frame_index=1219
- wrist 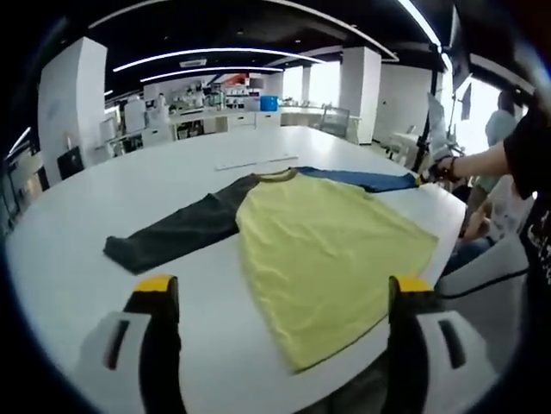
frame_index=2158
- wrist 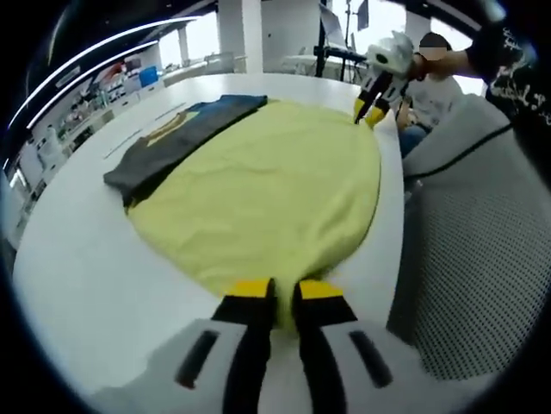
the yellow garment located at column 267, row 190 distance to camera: 18.2 cm
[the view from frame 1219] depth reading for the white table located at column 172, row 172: 51.6 cm
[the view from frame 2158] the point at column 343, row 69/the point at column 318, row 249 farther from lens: the point at column 343, row 69
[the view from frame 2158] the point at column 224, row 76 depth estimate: 68.4 cm
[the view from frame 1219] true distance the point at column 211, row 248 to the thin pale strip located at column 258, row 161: 39.3 cm
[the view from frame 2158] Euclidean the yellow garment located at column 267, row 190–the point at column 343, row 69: 192.0 cm
